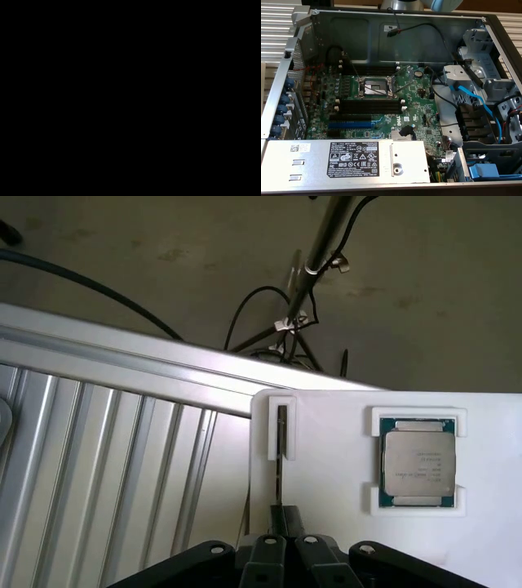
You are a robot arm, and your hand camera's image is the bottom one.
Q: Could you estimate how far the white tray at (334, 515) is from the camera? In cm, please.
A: 19.7 cm
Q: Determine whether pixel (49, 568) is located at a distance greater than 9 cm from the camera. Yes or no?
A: Yes
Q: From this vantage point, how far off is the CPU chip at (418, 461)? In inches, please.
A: 7.3 in
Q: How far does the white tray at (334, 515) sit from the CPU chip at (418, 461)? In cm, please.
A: 6.0 cm
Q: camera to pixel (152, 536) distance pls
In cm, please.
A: 20.2 cm
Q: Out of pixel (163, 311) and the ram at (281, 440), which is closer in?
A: The ram at (281, 440)
